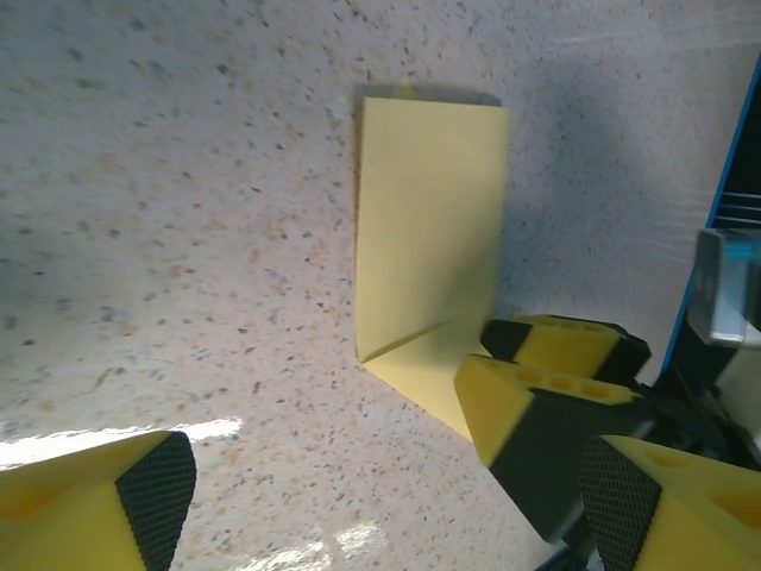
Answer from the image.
For alignment with the yellow paper at pixel column 434, row 157, is a left correction of the hand required? (yes/no)
no
Compute the distance along the gripper's forward axis from the finger tips to the yellow paper at pixel column 434, row 157. Answer in a sentence.
The fingertips would draw level with the yellow paper at pixel column 434, row 157 after a forward move of 12.9cm.
